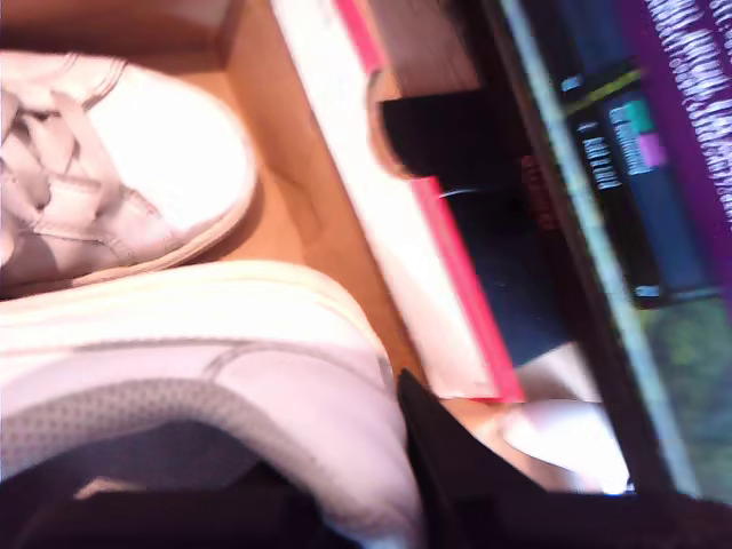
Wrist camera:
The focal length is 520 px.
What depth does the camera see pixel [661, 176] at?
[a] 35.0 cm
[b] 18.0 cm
[b] 18.0 cm
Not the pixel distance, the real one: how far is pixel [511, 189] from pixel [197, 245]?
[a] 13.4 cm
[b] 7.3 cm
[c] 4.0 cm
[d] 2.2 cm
[a] 13.4 cm
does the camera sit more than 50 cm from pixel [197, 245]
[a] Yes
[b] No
[b] No
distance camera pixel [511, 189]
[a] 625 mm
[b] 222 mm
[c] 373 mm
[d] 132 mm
[b] 222 mm
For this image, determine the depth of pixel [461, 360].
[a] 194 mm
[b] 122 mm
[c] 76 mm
[a] 194 mm
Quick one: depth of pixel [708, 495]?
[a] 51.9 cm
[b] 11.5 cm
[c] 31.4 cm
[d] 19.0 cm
[d] 19.0 cm
